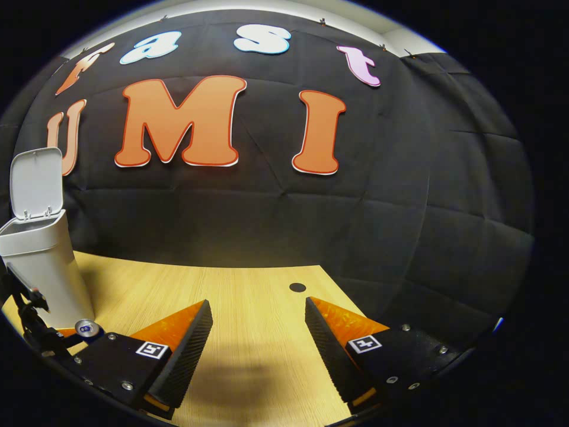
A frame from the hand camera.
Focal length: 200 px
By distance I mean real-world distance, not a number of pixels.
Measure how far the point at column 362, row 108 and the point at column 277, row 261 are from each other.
665 mm
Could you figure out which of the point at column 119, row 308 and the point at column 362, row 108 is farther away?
the point at column 362, row 108
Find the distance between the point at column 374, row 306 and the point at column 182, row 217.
903 mm
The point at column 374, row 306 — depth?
752 mm
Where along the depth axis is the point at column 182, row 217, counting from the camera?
497 mm
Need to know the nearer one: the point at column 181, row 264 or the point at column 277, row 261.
the point at column 181, row 264
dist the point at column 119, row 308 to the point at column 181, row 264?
278 mm
